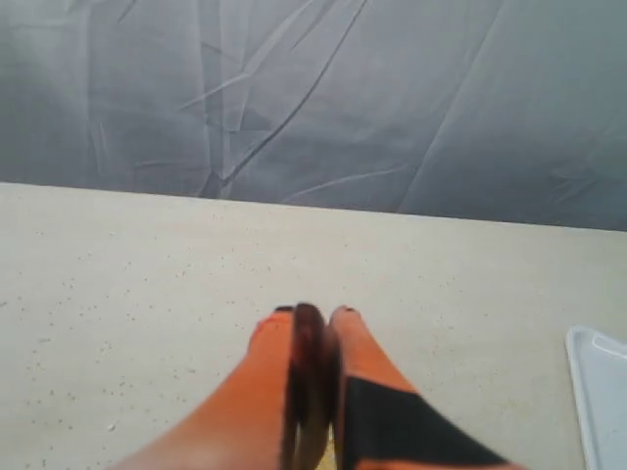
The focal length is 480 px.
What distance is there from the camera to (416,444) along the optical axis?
65 mm

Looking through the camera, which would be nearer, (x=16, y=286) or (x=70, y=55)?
(x=16, y=286)

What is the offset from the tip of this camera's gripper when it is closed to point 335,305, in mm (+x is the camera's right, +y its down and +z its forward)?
(17, 40, 257)

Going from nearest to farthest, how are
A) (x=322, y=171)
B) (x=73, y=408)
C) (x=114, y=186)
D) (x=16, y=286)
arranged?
(x=73, y=408) → (x=16, y=286) → (x=114, y=186) → (x=322, y=171)

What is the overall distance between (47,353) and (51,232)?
0.102 metres

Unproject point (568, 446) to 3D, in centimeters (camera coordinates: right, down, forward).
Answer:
(17.9, 16.3, 33.9)

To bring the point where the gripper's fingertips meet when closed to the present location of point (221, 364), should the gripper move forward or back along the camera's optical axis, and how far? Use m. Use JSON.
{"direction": "forward", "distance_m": 0.186}

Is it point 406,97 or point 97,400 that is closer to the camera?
point 97,400

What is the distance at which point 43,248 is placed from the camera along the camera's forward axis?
0.335m

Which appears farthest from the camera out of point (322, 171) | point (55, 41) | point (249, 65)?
point (322, 171)

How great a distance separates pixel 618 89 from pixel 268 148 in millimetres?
438

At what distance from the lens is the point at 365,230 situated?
0.465 m

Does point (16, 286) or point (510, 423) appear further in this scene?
point (510, 423)

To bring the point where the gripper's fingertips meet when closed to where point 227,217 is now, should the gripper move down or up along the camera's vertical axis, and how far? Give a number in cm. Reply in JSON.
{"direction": "up", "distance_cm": 2.8}

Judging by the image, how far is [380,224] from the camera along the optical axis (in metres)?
0.480

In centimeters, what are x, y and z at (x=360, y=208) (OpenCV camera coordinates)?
(6.5, -0.7, 65.3)

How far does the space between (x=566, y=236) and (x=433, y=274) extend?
0.770 ft

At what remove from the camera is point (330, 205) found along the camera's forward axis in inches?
25.14

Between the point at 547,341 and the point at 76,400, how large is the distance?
36.5 centimetres

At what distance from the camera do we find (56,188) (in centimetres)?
38.4

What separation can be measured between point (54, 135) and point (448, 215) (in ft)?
1.660

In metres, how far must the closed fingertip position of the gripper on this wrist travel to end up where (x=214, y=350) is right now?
0.211

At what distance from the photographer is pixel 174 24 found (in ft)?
1.483

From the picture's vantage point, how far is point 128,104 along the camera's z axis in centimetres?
49.1

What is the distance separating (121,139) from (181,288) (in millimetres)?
242

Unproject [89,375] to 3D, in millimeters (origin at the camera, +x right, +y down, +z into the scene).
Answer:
(-126, 92, 276)

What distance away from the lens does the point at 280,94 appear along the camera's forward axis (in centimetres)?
52.0
